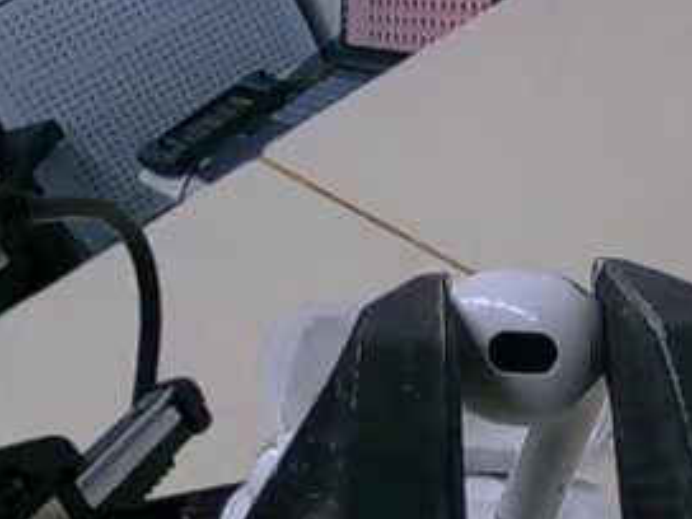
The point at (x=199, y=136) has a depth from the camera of 46.0 inches.
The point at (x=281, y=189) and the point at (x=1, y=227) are 18.4 inches apart.
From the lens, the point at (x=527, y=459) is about 4.2 inches away.
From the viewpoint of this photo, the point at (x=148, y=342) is 10.4 inches away.
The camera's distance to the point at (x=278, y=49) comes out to 57.9 inches.
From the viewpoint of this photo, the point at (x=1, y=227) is 8.0 inches away.
